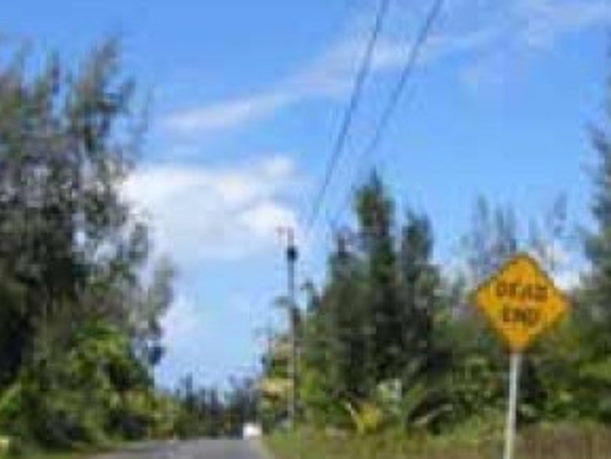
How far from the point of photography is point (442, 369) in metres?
52.2

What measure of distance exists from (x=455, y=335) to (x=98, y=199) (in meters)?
11.6

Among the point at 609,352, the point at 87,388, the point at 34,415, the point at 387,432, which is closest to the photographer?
the point at 609,352

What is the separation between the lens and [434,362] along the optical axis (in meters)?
52.1

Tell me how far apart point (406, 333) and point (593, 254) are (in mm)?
15053

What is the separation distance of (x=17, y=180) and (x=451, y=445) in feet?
68.0

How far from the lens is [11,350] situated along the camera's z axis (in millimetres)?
52653

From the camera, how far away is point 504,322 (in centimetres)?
1886

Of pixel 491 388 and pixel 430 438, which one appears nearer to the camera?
pixel 430 438

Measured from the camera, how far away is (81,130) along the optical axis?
53566 mm

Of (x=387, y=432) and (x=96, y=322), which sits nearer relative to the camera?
(x=387, y=432)

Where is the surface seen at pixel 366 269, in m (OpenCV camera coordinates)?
(1.83, 1.20, 52.34)

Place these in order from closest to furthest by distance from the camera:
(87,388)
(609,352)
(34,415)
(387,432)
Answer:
(609,352) → (387,432) → (34,415) → (87,388)

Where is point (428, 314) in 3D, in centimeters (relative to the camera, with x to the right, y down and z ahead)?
(368, 254, 5259)

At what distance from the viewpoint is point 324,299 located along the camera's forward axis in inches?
2237

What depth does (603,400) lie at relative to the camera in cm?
3751

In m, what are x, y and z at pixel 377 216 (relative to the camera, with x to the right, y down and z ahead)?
(2.16, -0.38, 52.56)

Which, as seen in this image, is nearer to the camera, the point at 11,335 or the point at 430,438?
the point at 430,438

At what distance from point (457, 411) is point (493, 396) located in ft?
8.82

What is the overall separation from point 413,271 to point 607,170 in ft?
49.3

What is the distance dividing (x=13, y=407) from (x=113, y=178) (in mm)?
7629

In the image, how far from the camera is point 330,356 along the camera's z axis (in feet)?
183

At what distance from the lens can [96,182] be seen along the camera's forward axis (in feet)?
176
